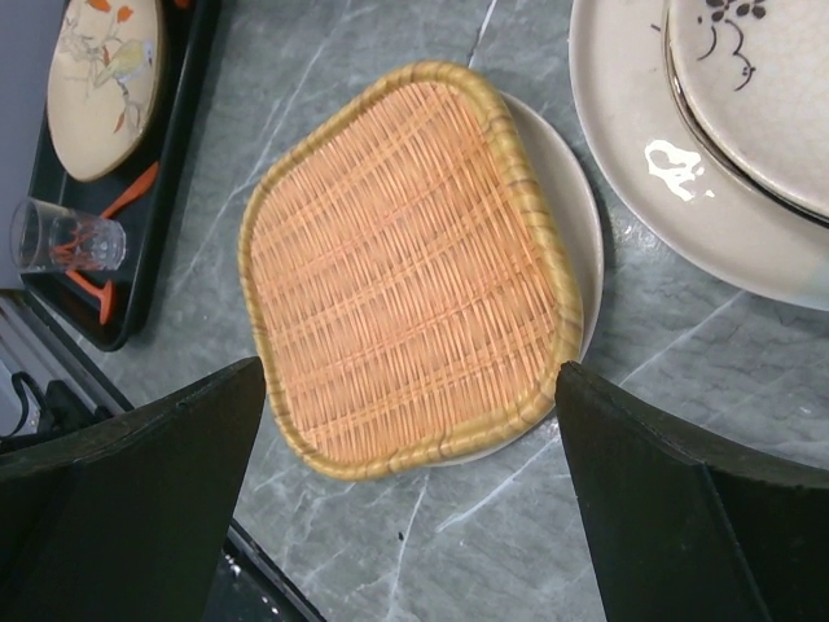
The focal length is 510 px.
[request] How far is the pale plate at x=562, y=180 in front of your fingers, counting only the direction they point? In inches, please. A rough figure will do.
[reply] 5
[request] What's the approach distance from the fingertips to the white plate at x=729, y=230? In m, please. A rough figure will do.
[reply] 0.05
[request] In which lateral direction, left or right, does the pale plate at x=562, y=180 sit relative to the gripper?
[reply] right
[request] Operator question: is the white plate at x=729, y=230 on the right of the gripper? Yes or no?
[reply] Yes.
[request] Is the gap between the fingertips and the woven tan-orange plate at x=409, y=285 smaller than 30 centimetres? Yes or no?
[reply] Yes.
